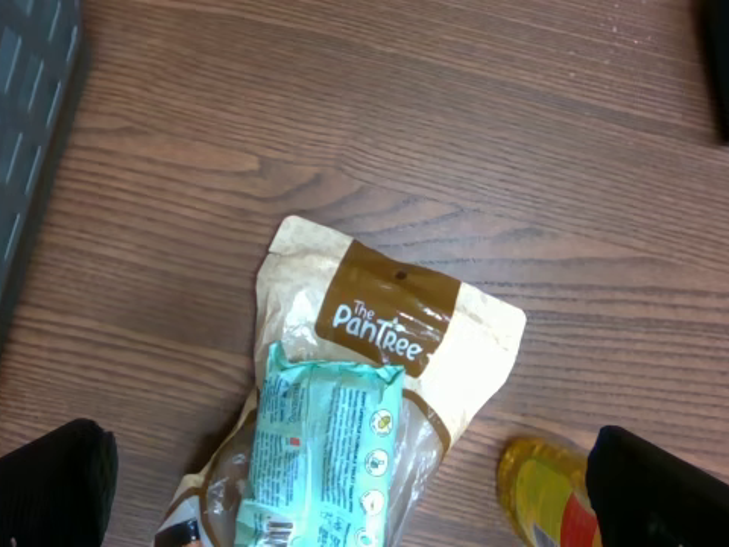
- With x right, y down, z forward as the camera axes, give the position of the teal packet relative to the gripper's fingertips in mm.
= (-13, 76, 150)
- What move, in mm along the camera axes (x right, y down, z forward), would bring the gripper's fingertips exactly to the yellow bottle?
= (104, 78, 158)
